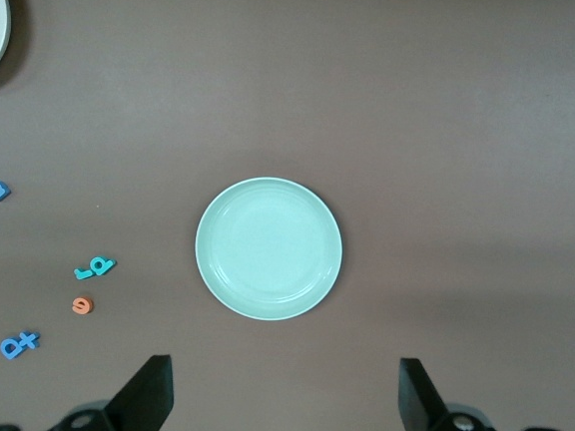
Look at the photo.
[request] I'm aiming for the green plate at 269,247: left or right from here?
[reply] It's left for the green plate at 269,247.
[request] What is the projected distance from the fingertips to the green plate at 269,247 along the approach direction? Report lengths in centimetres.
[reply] I'd say 37.6 centimetres.
